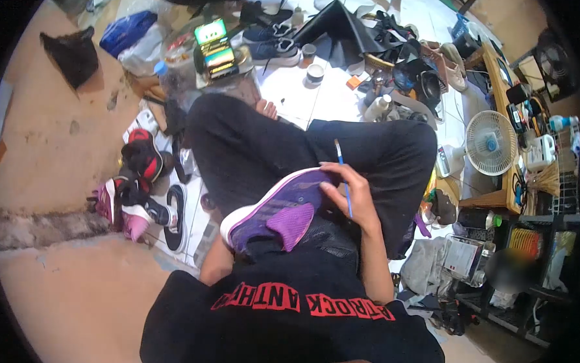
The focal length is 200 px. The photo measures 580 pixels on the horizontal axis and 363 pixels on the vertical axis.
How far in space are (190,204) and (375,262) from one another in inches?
24.60

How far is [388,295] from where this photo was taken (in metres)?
0.387

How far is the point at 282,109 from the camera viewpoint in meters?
0.684

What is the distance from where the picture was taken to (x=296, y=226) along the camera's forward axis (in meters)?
0.360

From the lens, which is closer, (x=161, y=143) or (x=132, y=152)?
(x=132, y=152)

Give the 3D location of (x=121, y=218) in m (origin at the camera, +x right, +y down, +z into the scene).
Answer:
(-0.608, 0.133, 0.516)

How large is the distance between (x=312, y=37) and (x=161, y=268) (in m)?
1.069

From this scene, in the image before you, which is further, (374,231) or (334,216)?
(334,216)

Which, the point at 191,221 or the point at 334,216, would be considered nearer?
the point at 334,216

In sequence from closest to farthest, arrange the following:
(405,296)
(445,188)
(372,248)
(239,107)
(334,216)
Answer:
1. (239,107)
2. (372,248)
3. (334,216)
4. (405,296)
5. (445,188)

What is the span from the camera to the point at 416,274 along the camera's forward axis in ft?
1.893

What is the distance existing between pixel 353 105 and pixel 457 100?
59.9 cm

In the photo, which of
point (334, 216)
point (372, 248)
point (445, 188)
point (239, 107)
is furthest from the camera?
point (445, 188)

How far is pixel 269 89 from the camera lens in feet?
2.264

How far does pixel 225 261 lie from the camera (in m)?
0.442

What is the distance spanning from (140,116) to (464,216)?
1451 mm

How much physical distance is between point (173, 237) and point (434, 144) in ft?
2.721

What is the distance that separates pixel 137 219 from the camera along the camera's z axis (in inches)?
19.55

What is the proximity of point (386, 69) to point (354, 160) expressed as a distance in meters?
0.479

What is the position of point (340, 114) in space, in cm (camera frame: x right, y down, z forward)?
(18.5, -24.4, 68.2)

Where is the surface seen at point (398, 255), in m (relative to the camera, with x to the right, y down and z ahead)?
(0.342, 0.233, 0.530)

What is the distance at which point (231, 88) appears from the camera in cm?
49.9

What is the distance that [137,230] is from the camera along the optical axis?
1.567 ft
